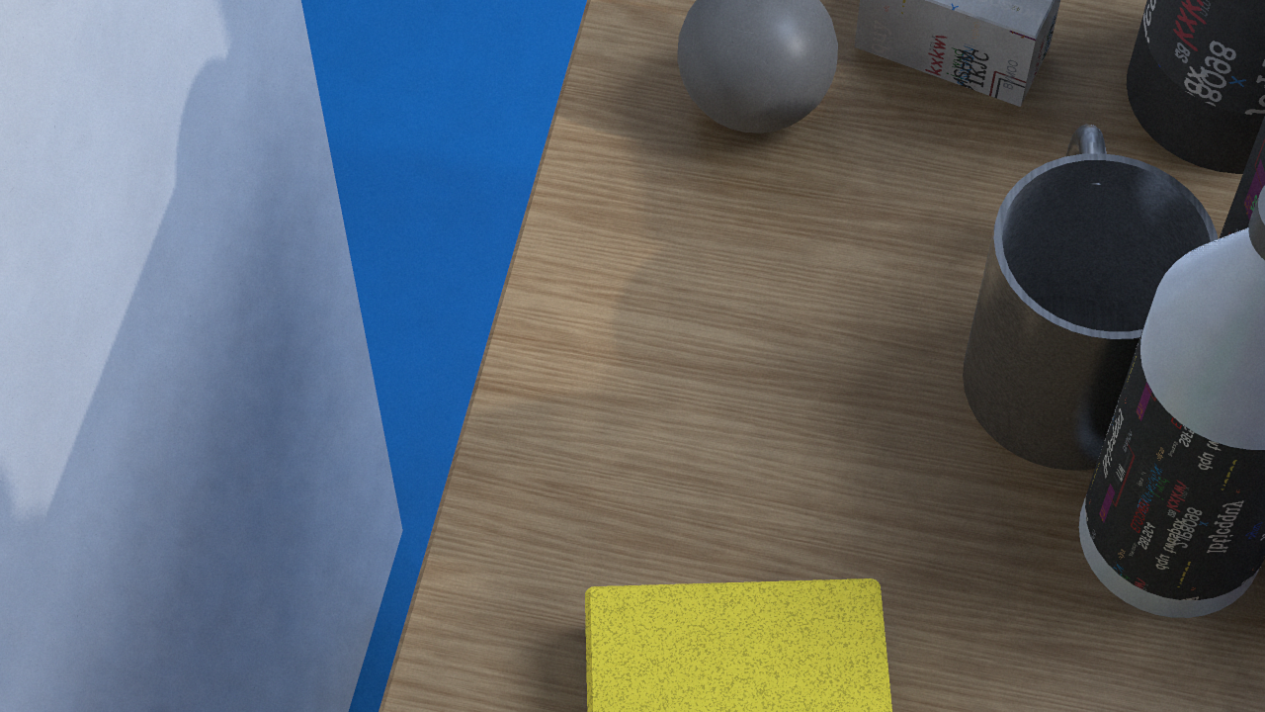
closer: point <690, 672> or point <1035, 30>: point <690, 672>
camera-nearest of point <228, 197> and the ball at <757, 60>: the ball at <757, 60>
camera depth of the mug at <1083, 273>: 91.4 cm
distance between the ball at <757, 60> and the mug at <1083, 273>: 15.5 cm
